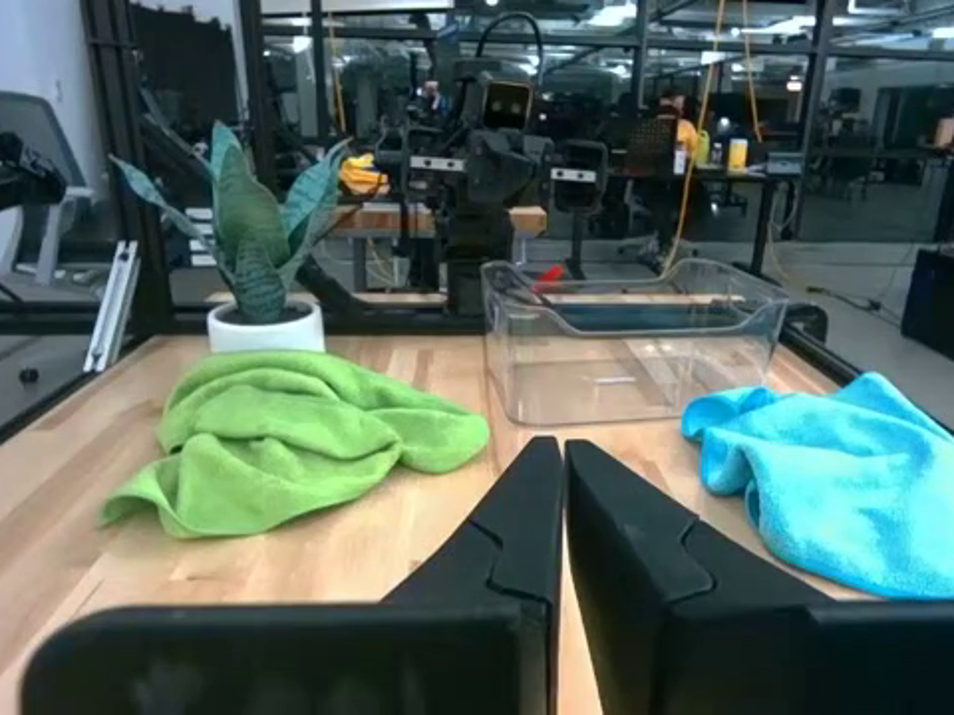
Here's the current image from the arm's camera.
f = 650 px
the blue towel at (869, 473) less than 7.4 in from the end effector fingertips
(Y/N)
N
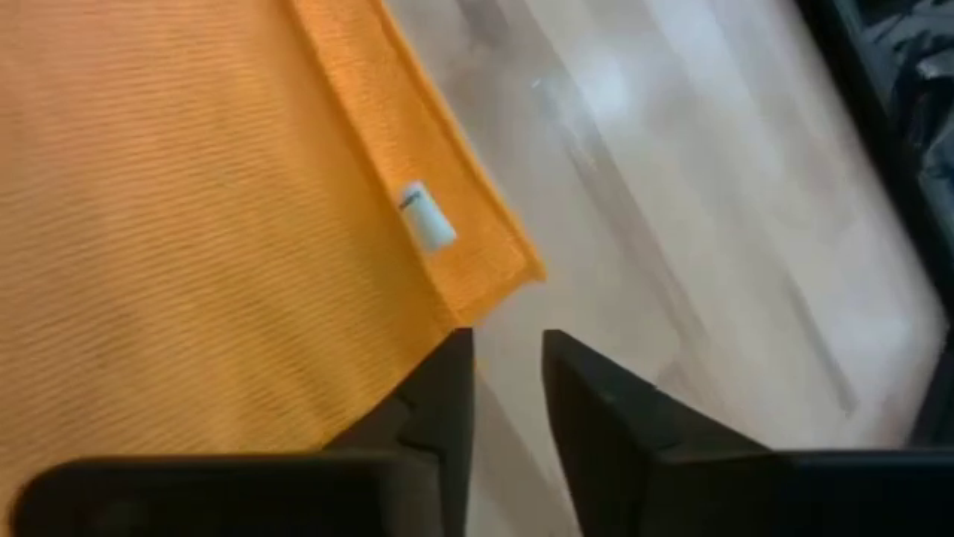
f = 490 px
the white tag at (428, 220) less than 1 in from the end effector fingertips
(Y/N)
N
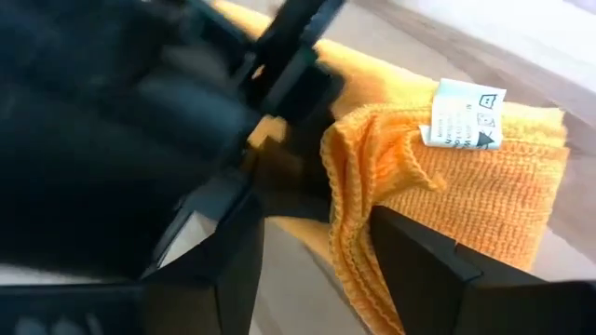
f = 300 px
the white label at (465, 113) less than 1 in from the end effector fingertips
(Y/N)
N
